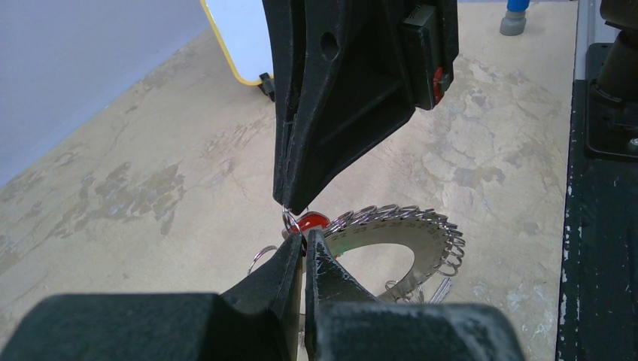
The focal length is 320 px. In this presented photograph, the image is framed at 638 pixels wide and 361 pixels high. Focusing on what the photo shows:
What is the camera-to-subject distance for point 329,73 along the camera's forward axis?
0.12 m

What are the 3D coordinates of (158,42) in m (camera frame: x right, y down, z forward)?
(-0.351, -0.299, 0.679)

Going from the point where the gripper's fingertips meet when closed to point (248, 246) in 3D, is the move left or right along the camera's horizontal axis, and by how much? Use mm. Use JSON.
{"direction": "left", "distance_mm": 67}

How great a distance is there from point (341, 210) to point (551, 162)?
21.1 centimetres

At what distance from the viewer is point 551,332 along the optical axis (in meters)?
0.22

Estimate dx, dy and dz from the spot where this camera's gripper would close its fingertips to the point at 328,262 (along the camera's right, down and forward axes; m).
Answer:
(0.009, 0.000, -0.046)

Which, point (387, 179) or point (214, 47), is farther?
point (214, 47)

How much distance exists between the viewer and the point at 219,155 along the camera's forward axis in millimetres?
425

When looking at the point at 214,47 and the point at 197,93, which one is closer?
the point at 197,93

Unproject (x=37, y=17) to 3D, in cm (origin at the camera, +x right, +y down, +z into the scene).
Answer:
(-45.0, -26.1, 50.4)

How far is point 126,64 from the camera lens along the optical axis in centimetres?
63.5

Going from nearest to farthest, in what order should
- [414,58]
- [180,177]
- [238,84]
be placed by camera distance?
1. [414,58]
2. [180,177]
3. [238,84]

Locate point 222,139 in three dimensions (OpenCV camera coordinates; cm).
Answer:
(-14.0, -6.1, 44.6)

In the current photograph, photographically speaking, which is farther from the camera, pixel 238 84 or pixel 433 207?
pixel 238 84

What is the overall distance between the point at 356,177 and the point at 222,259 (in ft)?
0.53

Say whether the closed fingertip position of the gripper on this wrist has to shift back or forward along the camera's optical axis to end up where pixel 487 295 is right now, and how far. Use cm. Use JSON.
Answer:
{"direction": "forward", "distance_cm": 10.0}

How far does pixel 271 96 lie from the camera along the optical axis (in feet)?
1.55

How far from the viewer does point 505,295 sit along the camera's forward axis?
245 mm

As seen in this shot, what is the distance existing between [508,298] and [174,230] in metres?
0.33

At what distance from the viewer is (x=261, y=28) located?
46.0cm

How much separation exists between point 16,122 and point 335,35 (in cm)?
63.8

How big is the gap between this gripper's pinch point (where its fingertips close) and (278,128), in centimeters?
5.1

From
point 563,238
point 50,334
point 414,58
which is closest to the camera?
point 50,334

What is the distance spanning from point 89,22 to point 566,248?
76.1cm

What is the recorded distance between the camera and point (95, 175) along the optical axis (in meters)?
0.45

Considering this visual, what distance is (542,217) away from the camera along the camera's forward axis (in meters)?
0.28
